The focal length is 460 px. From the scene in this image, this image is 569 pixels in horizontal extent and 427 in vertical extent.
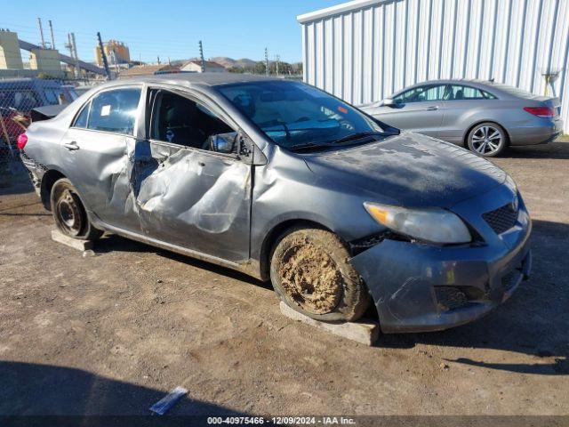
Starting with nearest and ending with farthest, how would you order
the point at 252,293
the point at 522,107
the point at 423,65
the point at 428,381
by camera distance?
the point at 428,381, the point at 252,293, the point at 522,107, the point at 423,65

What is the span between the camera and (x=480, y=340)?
292 cm

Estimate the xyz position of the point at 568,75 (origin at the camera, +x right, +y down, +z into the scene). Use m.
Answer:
(6.53, -3.18, 10.60)

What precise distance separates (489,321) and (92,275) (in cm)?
330

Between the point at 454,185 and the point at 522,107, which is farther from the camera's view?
the point at 522,107

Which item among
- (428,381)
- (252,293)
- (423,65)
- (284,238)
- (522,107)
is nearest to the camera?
(428,381)

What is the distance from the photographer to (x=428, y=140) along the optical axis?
377cm

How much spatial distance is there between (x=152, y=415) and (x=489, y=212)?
221 centimetres

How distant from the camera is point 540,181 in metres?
6.57

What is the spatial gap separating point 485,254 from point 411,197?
520 millimetres

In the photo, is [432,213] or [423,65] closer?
[432,213]

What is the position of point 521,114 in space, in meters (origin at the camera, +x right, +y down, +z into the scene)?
(4.03, -1.69, 7.84)

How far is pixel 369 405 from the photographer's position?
240 centimetres

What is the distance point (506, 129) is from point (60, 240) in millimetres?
7165

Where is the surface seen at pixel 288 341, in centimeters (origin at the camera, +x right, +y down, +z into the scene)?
(3, 83, 300)

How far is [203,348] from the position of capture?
297 cm

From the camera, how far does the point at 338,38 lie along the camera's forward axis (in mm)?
13039

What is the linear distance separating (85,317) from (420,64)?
11.0m

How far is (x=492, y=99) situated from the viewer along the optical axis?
8.10m

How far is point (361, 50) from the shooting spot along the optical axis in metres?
12.8

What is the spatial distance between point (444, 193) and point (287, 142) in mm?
1141

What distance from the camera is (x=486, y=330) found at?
3012 mm

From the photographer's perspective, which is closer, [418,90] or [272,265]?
[272,265]
